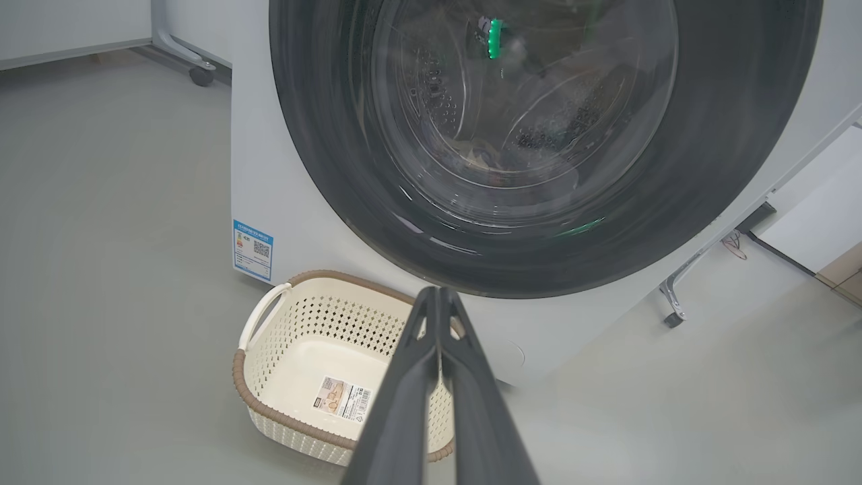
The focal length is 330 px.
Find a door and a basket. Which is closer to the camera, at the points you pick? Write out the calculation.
Door: at (726, 168), depth ≈ 29.5 cm
Basket: at (295, 344), depth ≈ 50.3 cm
Depths: 29.5 < 50.3
Answer: door
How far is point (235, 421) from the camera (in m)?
0.409
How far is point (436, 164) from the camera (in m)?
0.410
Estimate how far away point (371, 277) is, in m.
0.516
